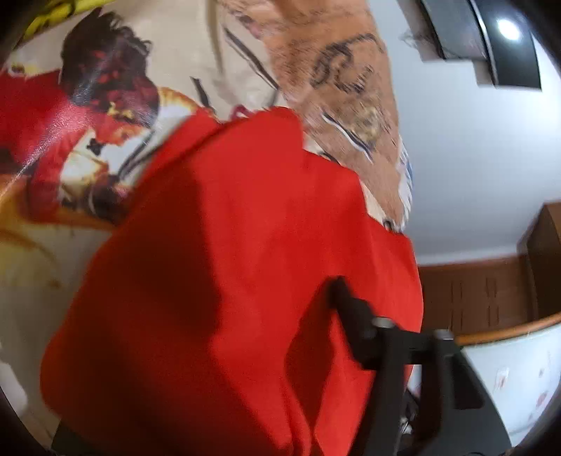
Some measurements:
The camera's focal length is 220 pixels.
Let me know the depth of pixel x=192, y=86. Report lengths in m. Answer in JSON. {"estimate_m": 0.110}
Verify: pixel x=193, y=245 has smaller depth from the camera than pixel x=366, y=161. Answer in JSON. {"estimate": true}
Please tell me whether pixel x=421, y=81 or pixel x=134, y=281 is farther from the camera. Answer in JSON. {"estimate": "pixel x=421, y=81"}
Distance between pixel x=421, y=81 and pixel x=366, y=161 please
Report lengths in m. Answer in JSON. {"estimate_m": 0.986}
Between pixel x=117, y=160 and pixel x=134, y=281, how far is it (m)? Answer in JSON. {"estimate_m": 0.057}
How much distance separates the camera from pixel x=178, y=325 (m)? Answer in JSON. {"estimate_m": 0.060}
